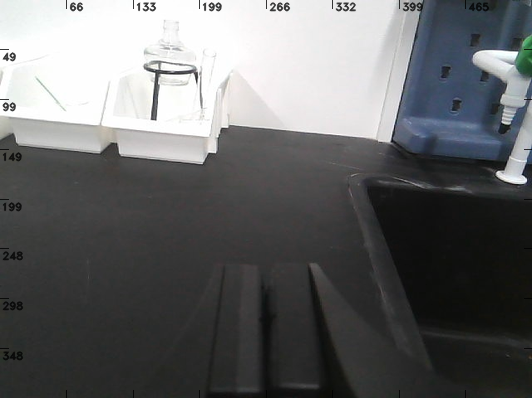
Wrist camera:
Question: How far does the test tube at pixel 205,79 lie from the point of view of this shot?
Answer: 683 mm.

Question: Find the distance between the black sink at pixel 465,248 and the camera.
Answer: 654 mm.

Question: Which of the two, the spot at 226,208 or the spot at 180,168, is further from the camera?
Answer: The spot at 180,168.

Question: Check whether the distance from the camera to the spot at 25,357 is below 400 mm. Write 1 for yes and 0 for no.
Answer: 1

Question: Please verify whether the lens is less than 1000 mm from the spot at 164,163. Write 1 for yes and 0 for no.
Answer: 1

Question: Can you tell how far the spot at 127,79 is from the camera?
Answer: 646 mm.

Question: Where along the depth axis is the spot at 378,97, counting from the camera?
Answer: 794 mm.

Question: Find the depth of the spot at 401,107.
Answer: 774 mm.

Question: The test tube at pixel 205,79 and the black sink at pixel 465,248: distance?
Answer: 500 mm.

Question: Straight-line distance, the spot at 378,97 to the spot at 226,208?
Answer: 438 mm.

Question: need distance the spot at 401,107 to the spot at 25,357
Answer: 697 mm.

